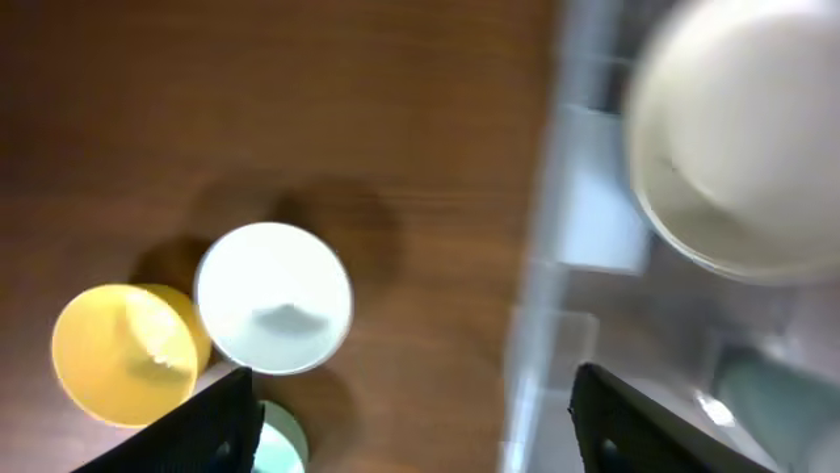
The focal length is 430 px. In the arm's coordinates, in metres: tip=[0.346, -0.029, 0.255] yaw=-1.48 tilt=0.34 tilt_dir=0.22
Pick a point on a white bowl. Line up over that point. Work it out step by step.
White bowl: pixel (272, 283)
Spot straight below the gripper: (434, 240)
Offset right in the picture: about -0.138 m
Offset up in the picture: about -0.039 m
Picture right, in the arm's axes = (cos(yaw), sin(yaw)) = (cos(-1.48), sin(-1.48)) = (0.091, -0.996)
Picture up, in the arm's axes = (-sin(yaw), cos(yaw)) = (0.996, 0.091)
Move = offset right * picture right + offset up * picture up = -0.138 * (0.091, -0.996) + (-0.039) * (0.996, 0.091) = (-0.051, 0.134) m
New position = tip + move = (0.346, -0.029) + (-0.051, 0.134) = (0.295, 0.105) m
Distance to move = sqrt((-0.051)^2 + 0.134^2) = 0.143 m
Lined up before the move (within 0.02 m)? 0.143 >= 0.02, so no
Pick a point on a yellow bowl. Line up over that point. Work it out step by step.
Yellow bowl: pixel (129, 337)
Spot straight below the gripper: (434, 240)
Offset right in the picture: about -0.271 m
Offset up in the picture: about -0.091 m
Picture right, in the arm's axes = (cos(yaw), sin(yaw)) = (cos(-1.48), sin(-1.48)) = (0.091, -0.996)
Picture up, in the arm's axes = (-sin(yaw), cos(yaw)) = (0.996, 0.091)
Move = offset right * picture right + offset up * picture up = -0.271 * (0.091, -0.996) + (-0.091) * (0.996, 0.091) = (-0.115, 0.262) m
New position = tip + move = (0.346, -0.029) + (-0.115, 0.262) = (0.231, 0.233) m
Distance to move = sqrt((-0.115)^2 + 0.262^2) = 0.286 m
Lined up before the move (within 0.02 m)? 0.286 >= 0.02, so no
